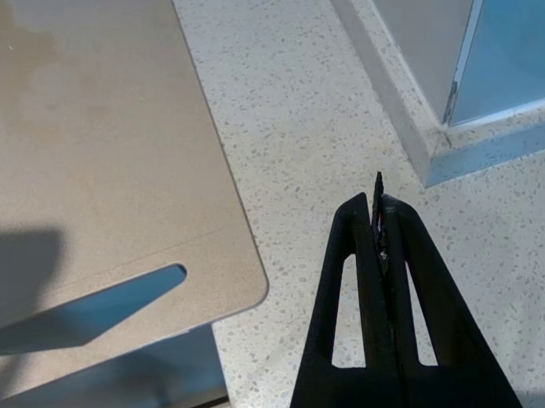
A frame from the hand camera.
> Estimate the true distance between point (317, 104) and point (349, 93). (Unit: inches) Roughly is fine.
Around 1 inch, point to point.
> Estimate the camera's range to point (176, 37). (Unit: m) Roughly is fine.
Somewhere near 0.45 meters.
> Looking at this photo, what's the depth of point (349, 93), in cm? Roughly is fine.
That's 41 centimeters.
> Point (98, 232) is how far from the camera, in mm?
Somewhere near 370 millimeters.
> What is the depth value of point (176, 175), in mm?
It's 385 millimeters away.
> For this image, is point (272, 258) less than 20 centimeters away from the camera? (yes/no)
No
